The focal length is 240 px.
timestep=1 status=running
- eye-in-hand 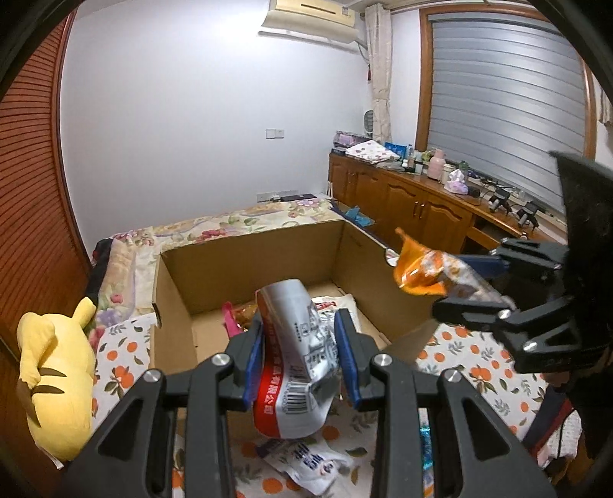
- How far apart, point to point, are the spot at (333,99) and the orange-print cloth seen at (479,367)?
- approximately 2394 mm
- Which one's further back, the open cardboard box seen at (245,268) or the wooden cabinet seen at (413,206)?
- the wooden cabinet
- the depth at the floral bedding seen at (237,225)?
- approximately 1262 mm
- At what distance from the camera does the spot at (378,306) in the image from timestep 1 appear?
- approximately 346 mm
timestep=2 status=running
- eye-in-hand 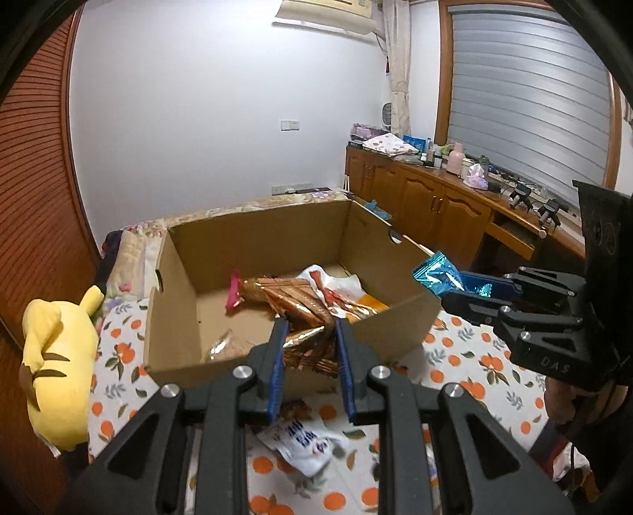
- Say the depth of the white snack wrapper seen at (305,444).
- approximately 178 mm
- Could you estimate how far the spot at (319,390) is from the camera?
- approximately 248 mm
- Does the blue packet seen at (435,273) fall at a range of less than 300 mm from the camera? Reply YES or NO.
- YES
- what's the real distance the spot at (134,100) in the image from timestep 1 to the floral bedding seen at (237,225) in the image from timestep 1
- approximately 1408 mm
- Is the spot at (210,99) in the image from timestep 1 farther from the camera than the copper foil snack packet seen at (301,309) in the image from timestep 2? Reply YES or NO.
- YES
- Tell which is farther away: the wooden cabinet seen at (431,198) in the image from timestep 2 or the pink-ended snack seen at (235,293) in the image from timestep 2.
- the wooden cabinet
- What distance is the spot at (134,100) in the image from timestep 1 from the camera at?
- approximately 1164 mm
